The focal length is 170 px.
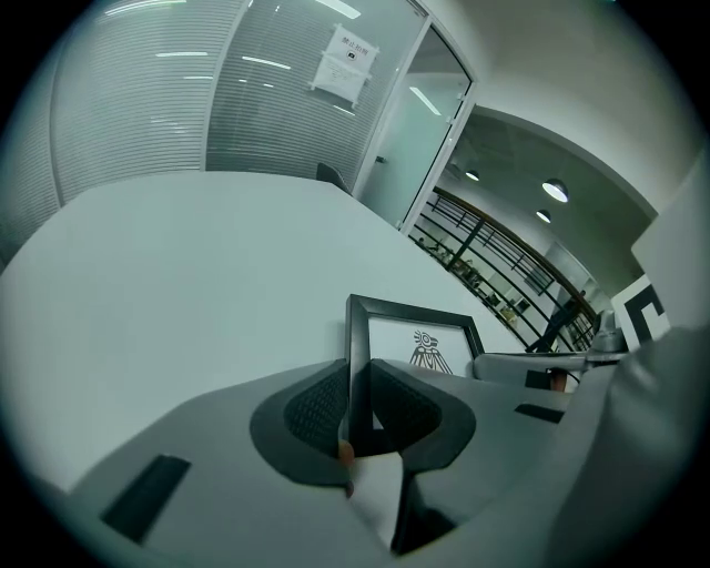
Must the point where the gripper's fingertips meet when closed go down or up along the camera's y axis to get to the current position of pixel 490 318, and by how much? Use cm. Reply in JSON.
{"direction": "down", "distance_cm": 3.3}

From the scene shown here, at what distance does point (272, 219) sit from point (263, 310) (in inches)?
8.39

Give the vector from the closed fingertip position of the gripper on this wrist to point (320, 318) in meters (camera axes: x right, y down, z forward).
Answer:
(-0.046, -0.012, 0.062)

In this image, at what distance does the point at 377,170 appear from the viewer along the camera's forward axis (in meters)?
2.331

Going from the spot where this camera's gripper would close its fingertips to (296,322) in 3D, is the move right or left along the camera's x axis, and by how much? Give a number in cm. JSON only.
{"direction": "left", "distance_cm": 6.7}

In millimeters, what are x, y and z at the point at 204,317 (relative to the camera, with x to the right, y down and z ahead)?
(-140, 35, 122)

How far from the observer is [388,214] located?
2.384m

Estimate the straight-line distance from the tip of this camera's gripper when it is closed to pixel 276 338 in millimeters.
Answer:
85

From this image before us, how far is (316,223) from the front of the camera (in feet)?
1.096

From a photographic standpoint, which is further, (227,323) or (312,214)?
(312,214)

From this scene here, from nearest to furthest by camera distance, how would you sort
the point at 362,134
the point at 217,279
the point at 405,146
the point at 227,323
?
the point at 227,323
the point at 217,279
the point at 362,134
the point at 405,146

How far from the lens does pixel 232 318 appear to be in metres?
0.134

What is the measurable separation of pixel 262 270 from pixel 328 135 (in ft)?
4.140

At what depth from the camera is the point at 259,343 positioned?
0.129 metres

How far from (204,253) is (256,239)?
0.259ft

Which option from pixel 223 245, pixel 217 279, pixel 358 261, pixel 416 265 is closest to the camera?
pixel 217 279

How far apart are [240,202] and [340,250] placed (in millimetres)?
254

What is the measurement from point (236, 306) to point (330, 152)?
1331mm

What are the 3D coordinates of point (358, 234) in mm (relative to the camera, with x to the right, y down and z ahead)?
(5, -101, 363)

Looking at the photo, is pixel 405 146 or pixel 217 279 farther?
pixel 405 146

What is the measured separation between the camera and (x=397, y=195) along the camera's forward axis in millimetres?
2193

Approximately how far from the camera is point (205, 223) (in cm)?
21.8

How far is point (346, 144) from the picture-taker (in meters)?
1.069

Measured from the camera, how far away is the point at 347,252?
291mm

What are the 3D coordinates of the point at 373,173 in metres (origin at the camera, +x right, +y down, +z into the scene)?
(0.268, -1.704, 2.414)

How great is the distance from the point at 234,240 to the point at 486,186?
733.4cm
